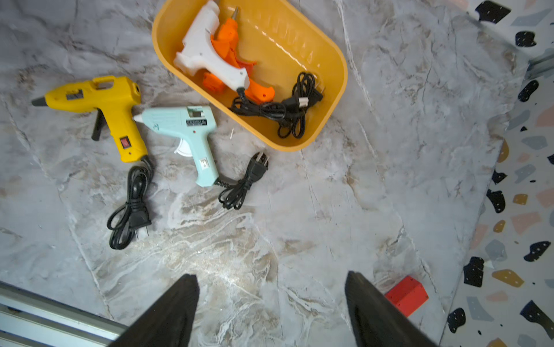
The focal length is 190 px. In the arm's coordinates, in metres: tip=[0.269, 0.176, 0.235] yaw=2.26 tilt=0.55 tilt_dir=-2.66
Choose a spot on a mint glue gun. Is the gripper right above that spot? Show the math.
Mint glue gun: at (187, 123)
Where the gripper would land: (256, 216)
Offset right in the picture ≈ -0.102 m
Offset up in the picture ≈ 0.127 m
Picture right, in the arm's axes = (cos(yaw), sin(yaw)) = (cos(2.26), sin(2.26)) = (-0.636, 0.772)
Picture up, in the arm's axes = (-sin(yaw), cos(yaw)) = (-0.772, -0.636)
Move = offset right · picture right + offset up · picture up = -0.102 · (-0.636, 0.772) + 0.127 · (-0.772, -0.636) = (-0.033, -0.160) m
Goal = tip + move = (0.269, 0.176) + (-0.033, -0.160) = (0.236, 0.016) m
Distance to move = √((-0.033)² + (-0.160)²) = 0.163 m
Lined up (within 0.02 m)? 0.163 ≥ 0.02, so no
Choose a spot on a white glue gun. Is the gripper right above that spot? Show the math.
White glue gun: at (197, 57)
Where the gripper would land: (256, 216)
Offset right in the picture ≈ -0.084 m
Offset up in the picture ≈ 0.203 m
Picture right, in the arm's axes = (cos(yaw), sin(yaw)) = (cos(2.26), sin(2.26)) = (-0.636, 0.772)
Picture up, in the arm's axes = (-sin(yaw), cos(yaw)) = (-0.772, -0.636)
Move = offset right · picture right + offset up · picture up = -0.084 · (-0.636, 0.772) + 0.203 · (-0.772, -0.636) = (-0.103, -0.194) m
Goal = tip + move = (0.269, 0.176) + (-0.103, -0.194) = (0.166, -0.018) m
Distance to move = √((-0.103)² + (-0.194)²) = 0.220 m
Lined up (within 0.02 m)? 0.220 ≥ 0.02, so no
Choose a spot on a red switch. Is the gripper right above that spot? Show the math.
Red switch: at (408, 295)
Where the gripper would land: (256, 216)
Offset right in the picture ≈ 0.251 m
Offset up in the picture ≈ -0.120 m
Picture right, in the arm's axes = (cos(yaw), sin(yaw)) = (cos(2.26), sin(2.26)) = (-0.636, 0.772)
Picture up, in the arm's axes = (-sin(yaw), cos(yaw)) = (-0.772, -0.636)
Move = offset right · picture right + offset up · picture up = 0.251 · (-0.636, 0.772) + (-0.120) · (-0.772, -0.636) = (-0.067, 0.270) m
Goal = tip + move = (0.269, 0.176) + (-0.067, 0.270) = (0.202, 0.446) m
Distance to move = √((-0.067)² + 0.270²) = 0.278 m
Lined up (within 0.02 m)? 0.278 ≥ 0.02, so no
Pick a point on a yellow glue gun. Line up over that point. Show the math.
Yellow glue gun: at (83, 97)
Where the gripper would land: (256, 216)
Offset right in the picture ≈ -0.233 m
Offset up in the picture ≈ 0.152 m
Picture right, in the arm's axes = (cos(yaw), sin(yaw)) = (cos(2.26), sin(2.26)) = (-0.636, 0.772)
Picture up, in the arm's axes = (-sin(yaw), cos(yaw)) = (-0.772, -0.636)
Move = offset right · picture right + offset up · picture up = -0.233 · (-0.636, 0.772) + 0.152 · (-0.772, -0.636) = (0.031, -0.277) m
Goal = tip + move = (0.269, 0.176) + (0.031, -0.277) = (0.300, -0.101) m
Distance to move = √(0.031² + (-0.277)²) = 0.279 m
Already lined up (within 0.02 m)? 0.279 ≥ 0.02, so no
